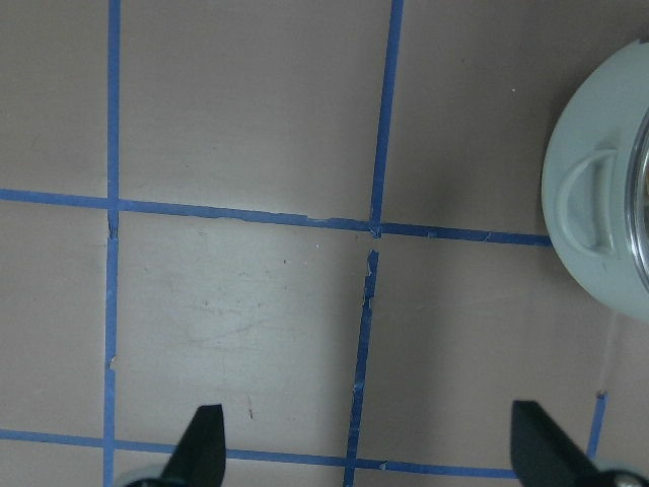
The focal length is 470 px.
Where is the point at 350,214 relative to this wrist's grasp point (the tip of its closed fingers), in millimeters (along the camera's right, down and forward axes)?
(9, -85, 268)

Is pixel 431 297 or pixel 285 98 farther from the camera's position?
pixel 431 297

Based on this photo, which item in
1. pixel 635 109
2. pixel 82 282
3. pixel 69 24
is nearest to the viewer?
pixel 635 109

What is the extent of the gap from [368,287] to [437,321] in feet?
0.241

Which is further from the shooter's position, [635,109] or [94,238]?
[94,238]

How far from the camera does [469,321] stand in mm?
446

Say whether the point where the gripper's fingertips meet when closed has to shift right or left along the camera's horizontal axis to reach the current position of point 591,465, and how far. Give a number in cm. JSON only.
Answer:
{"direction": "right", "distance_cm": 5.0}

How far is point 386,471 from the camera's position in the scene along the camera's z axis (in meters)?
0.471

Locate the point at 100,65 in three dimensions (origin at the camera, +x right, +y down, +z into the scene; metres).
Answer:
(-0.195, -0.155, 0.405)

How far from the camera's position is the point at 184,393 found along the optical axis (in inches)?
17.97

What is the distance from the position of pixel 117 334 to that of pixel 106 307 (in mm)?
27

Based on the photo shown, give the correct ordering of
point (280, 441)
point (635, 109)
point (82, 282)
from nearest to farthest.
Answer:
point (635, 109) → point (82, 282) → point (280, 441)

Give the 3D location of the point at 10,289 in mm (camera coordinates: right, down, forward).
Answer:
(-296, 41, 438)

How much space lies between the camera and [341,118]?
1.357 ft

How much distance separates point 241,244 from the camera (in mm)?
432

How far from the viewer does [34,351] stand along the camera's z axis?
1.471 ft

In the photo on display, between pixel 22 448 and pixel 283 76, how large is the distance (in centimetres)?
44.2

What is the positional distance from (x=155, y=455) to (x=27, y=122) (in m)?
0.335

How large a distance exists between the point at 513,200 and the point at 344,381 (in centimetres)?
23.2

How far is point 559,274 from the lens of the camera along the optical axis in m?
0.439

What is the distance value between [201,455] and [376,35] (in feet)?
1.226

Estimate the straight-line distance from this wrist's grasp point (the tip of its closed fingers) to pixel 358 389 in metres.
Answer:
0.308

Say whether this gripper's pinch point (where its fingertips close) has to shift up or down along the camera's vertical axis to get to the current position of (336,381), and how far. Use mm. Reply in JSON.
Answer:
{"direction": "down", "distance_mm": 75}

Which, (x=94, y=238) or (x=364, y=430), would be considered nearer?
(x=94, y=238)

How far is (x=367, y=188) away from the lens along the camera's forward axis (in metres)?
0.424

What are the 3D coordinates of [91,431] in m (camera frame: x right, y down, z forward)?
(-0.232, 0.184, 0.463)

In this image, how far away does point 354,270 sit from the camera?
43.6cm
